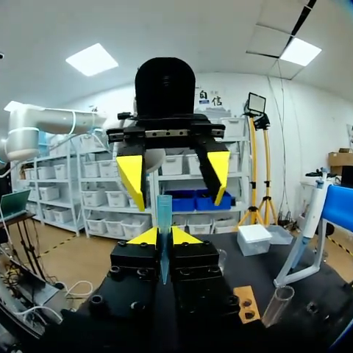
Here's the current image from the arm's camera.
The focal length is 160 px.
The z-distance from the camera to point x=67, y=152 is 1.96 m.
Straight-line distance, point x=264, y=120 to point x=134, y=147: 2.01 m.
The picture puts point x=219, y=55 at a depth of 1.67 m.
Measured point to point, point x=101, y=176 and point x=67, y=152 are 0.73 m apart.
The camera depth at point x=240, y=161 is 2.04 m.
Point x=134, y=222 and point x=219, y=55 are 2.71 m apart.
